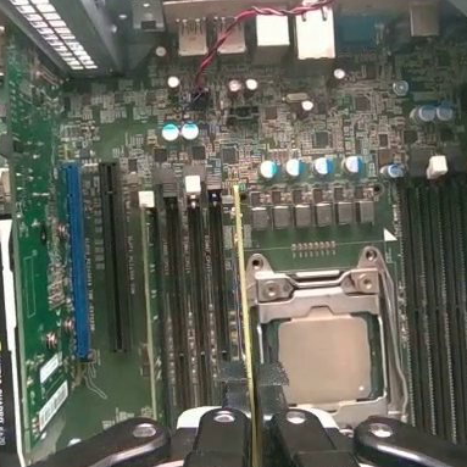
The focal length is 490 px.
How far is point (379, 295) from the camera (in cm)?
23.5
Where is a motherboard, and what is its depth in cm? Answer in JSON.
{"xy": [60, 246], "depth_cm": 20.6}
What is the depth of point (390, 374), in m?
0.23
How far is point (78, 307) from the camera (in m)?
0.22
